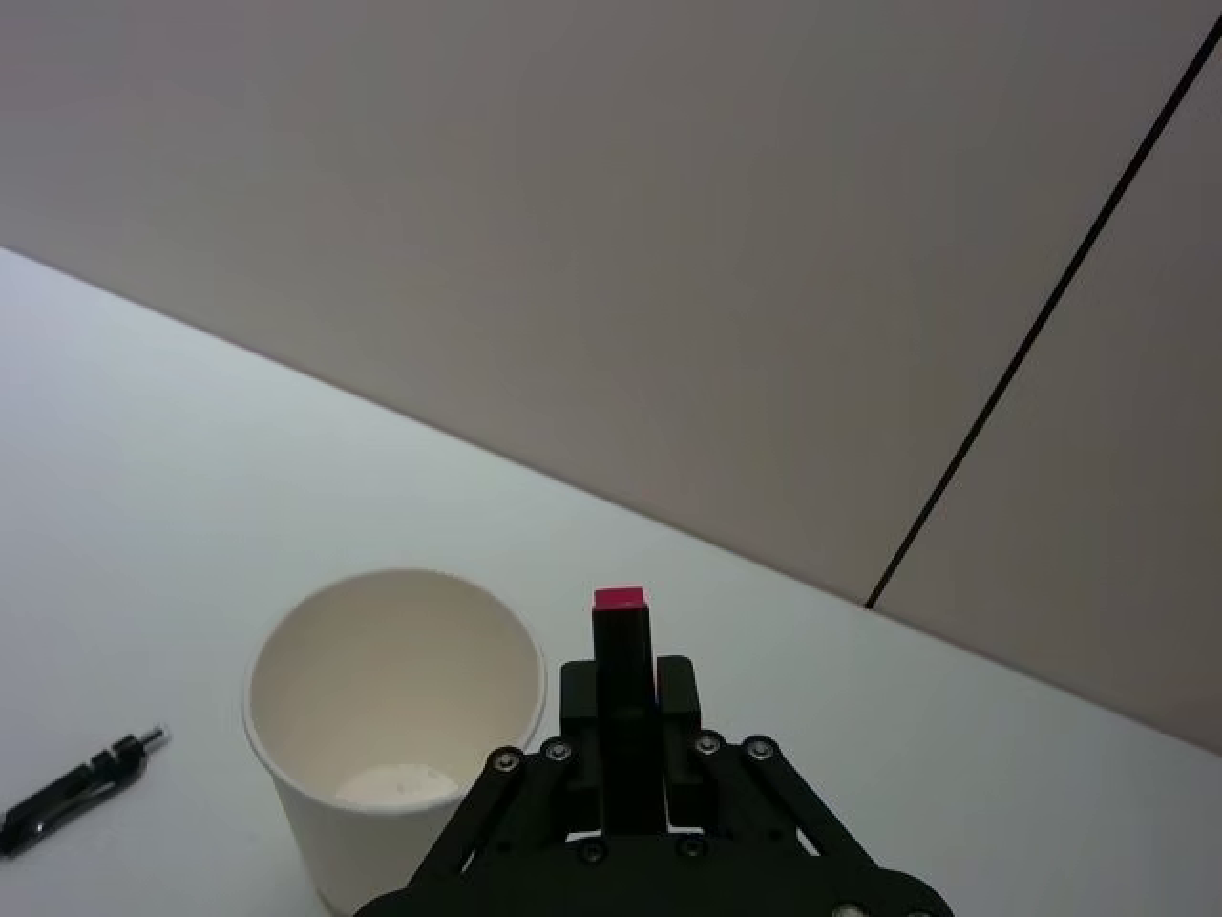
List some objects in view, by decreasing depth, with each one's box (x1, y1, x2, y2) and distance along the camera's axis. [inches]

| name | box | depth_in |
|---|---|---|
| black pen | [0, 726, 168, 858] | 11.4 |
| white cup | [242, 569, 546, 915] | 11.3 |

